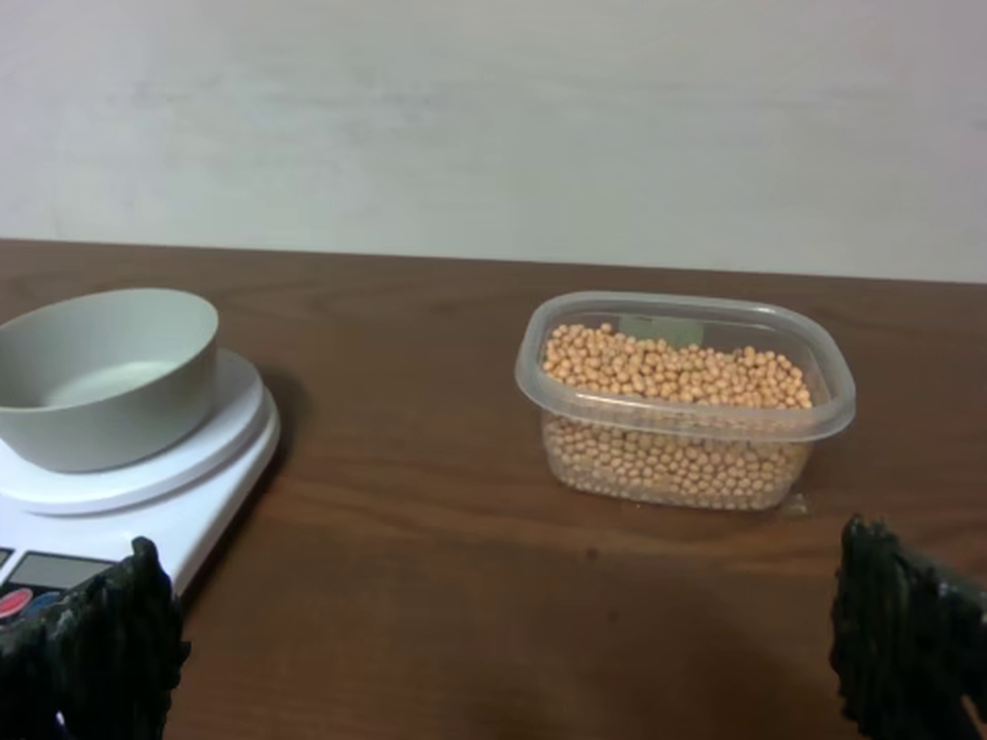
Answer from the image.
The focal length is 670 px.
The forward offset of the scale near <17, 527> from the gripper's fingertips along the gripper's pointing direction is 0.174 m.
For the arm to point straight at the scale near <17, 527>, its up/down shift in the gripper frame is 0.124 m down.
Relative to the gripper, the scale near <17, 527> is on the left.
